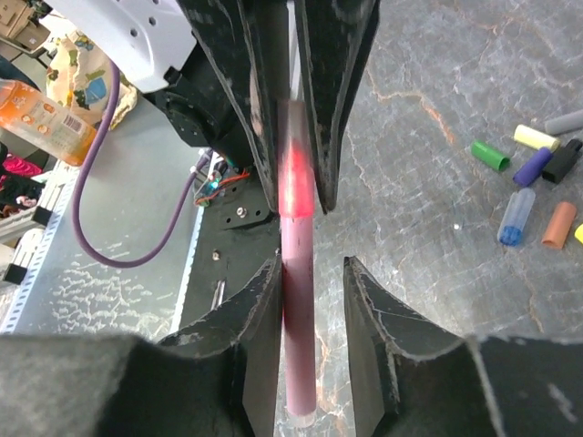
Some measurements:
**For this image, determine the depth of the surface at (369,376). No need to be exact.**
The depth is 7 centimetres.

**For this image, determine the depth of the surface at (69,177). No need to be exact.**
The depth is 75 centimetres.

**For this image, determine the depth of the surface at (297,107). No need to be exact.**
The depth is 13 centimetres.

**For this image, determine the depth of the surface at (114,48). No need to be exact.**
The depth is 32 centimetres.

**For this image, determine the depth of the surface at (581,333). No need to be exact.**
The depth is 22 centimetres.

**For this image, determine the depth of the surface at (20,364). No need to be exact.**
The depth is 3 centimetres.

